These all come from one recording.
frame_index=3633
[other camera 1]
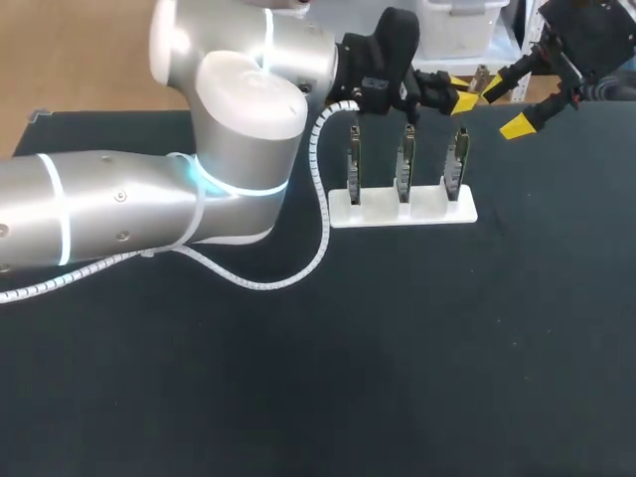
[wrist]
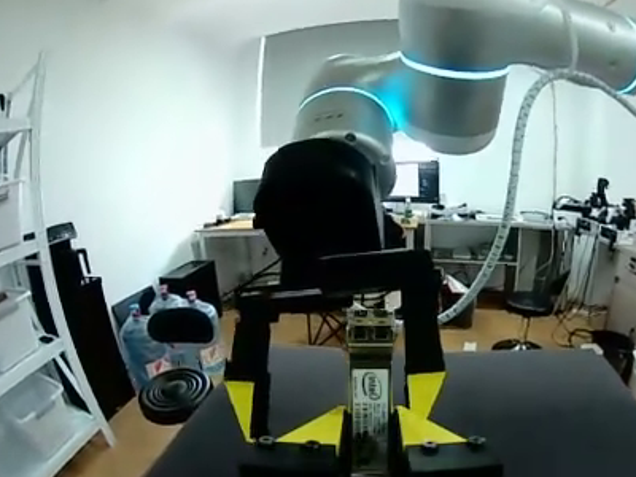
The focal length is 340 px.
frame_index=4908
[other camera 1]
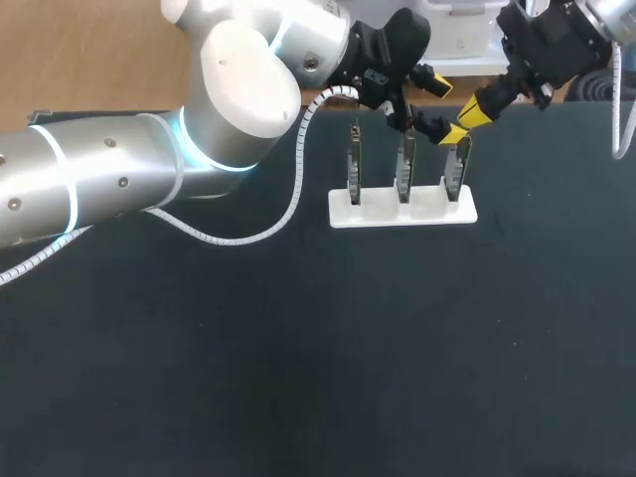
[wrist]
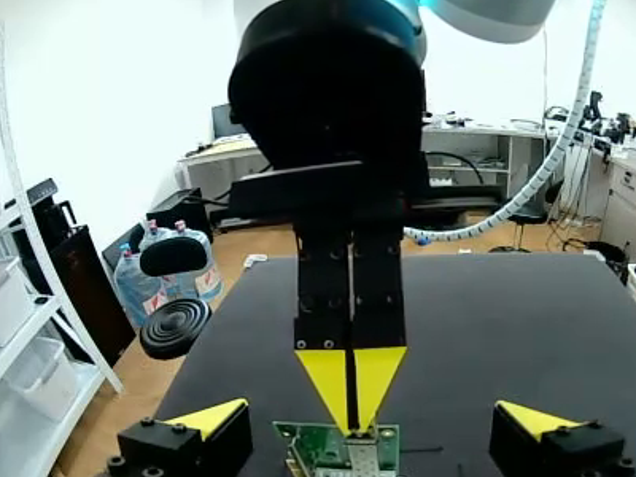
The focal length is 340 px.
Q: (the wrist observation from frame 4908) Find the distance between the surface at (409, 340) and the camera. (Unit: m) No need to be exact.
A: About 0.4 meters.
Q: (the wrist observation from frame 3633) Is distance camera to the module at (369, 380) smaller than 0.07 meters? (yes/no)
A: No.
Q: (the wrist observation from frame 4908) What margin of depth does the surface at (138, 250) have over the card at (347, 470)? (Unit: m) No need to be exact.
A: About 1.9 meters.
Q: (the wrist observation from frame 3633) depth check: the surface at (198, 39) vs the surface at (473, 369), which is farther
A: The surface at (198, 39).
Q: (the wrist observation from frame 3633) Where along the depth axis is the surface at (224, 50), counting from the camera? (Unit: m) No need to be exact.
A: About 3.0 meters.
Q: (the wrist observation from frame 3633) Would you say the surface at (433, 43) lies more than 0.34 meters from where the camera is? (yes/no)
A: No.
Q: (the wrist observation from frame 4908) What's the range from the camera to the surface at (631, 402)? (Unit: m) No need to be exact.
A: About 0.2 meters.
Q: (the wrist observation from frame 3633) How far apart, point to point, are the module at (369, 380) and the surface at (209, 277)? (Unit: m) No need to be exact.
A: About 2.6 meters.
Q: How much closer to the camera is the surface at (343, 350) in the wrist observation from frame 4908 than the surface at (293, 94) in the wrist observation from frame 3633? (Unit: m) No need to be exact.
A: 2.9 meters.
